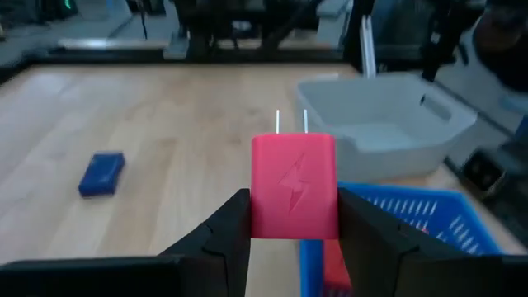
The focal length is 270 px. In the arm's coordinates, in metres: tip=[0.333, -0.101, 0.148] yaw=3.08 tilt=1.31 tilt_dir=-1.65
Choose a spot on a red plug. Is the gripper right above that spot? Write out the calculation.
Red plug: pixel (294, 181)
Where the gripper would land: (290, 197)
Offset right in the picture ≈ -0.002 m
Offset up in the picture ≈ -0.006 m, ignoring height (the point only appears above the landing spot because of the viewpoint)
Picture right, in the arm's axes = (cos(yaw), sin(yaw)) = (cos(3.08), sin(3.08)) = (-0.998, 0.062)
Picture up, in the arm's axes = (-sin(yaw), cos(yaw)) = (-0.062, -0.998)
Move = offset right · picture right + offset up · picture up = -0.002 · (-0.998, 0.062) + (-0.006) · (-0.062, -0.998) = (0.002, 0.006) m
Goal = tip + move = (0.333, -0.101) + (0.002, 0.006) = (0.335, -0.095) m
Distance to move = √(0.002² + 0.006²) = 0.006 m
Lined up (within 0.02 m)? 0.006 < 0.02, so yes
